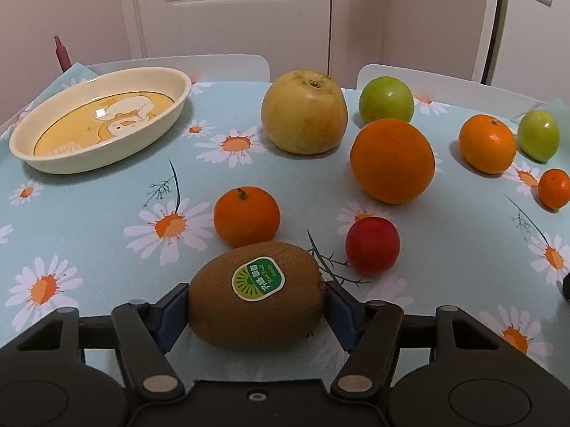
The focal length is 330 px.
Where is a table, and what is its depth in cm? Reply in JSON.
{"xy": [95, 218], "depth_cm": 22.0}
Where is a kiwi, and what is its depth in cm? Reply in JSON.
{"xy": [256, 301], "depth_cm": 12.3}
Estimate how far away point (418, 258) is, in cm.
18.5
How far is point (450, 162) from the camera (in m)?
0.255
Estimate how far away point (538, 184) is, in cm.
21.5
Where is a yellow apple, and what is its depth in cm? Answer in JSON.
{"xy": [304, 112], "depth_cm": 23.1}
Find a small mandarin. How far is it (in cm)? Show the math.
Position in the image: (247, 215)
Edge pixels: (214, 222), (279, 208)
Size in pixels = √((279 - 214)² + (222 - 208)²) = 66 px
Real size ≈ 3.8 cm
Distance from the camera = focal length × real size / size in pixels = 330 × 3.8 / 66 = 19.0 cm
